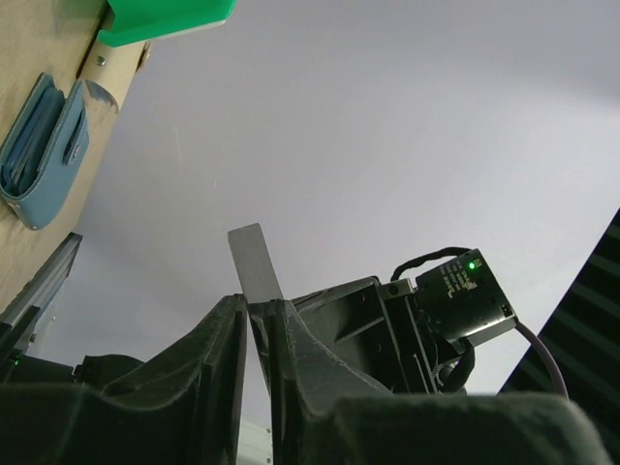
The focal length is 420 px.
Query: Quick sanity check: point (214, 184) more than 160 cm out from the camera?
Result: no
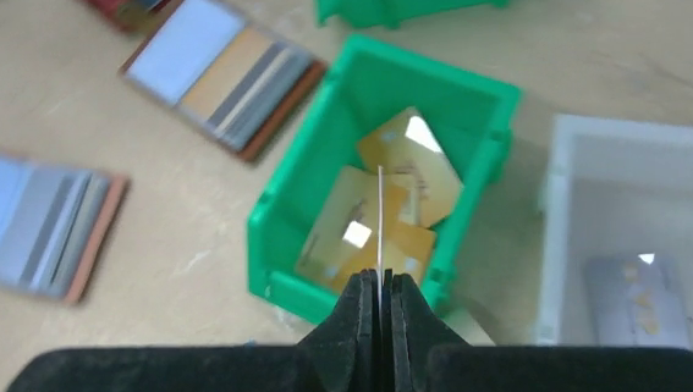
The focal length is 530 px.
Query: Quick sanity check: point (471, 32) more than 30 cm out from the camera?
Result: yes
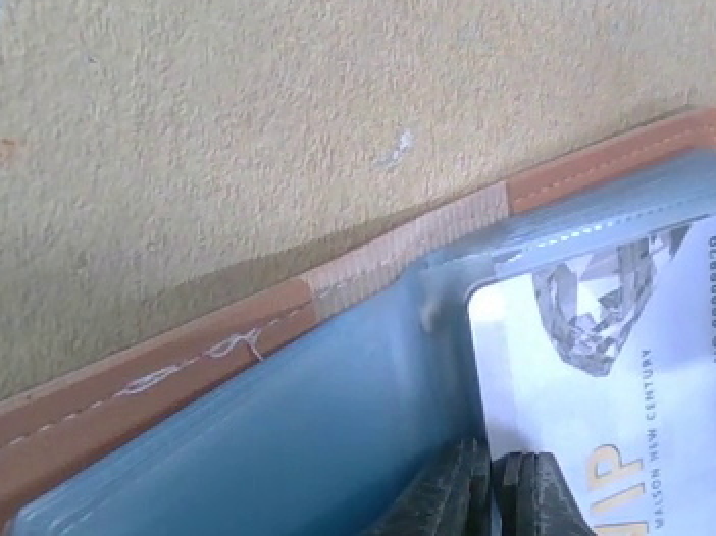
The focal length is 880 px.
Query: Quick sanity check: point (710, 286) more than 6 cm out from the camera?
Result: yes
